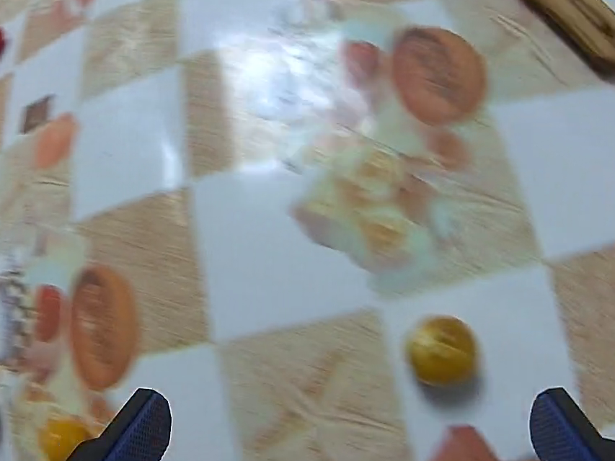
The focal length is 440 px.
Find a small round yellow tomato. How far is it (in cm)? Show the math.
Position in the image: (441, 344)
Opposite edges: (406, 351), (476, 351)
Size in the image = 476 - 406 = 70 px
Actual size: about 2.2 cm
Distance = focal length * actual size / size in the image = 440 * 2.2 / 70 = 13.8 cm
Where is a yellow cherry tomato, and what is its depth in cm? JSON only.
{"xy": [61, 436], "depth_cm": 14.3}
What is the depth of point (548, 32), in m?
0.166
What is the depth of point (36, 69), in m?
0.199
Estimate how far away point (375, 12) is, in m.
0.178
